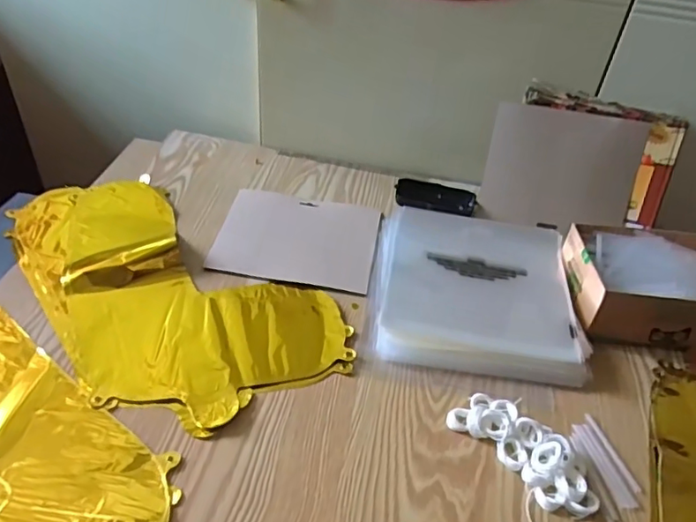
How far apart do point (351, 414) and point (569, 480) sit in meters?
0.193

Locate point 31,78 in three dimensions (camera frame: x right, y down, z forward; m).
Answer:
(-0.602, -0.346, 1.045)

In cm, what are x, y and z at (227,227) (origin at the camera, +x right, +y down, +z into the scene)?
(-15.5, -4.2, 70.6)

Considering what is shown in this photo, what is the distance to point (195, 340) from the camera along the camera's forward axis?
1.829ft

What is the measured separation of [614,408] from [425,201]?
360 mm

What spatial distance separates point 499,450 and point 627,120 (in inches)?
18.59

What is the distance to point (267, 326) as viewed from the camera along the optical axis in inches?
22.88

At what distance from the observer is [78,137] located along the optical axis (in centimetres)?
115.4

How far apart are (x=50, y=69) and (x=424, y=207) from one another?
2.645ft

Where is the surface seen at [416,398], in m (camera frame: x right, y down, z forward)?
(0.066, 0.133, 0.530)

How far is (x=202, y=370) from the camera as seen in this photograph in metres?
0.527

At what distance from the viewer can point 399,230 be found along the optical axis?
27.22 inches

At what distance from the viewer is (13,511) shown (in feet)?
1.363

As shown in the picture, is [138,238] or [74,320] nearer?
[74,320]

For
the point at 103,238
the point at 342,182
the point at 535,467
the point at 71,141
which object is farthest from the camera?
the point at 71,141

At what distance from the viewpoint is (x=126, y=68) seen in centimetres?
117.5

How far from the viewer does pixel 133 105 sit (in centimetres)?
121.3

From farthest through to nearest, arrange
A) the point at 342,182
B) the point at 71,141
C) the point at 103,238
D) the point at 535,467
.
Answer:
1. the point at 71,141
2. the point at 342,182
3. the point at 103,238
4. the point at 535,467

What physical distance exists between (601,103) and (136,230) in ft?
2.070

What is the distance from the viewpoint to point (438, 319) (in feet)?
1.930

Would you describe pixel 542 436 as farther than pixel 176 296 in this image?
No

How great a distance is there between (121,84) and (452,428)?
1.041m
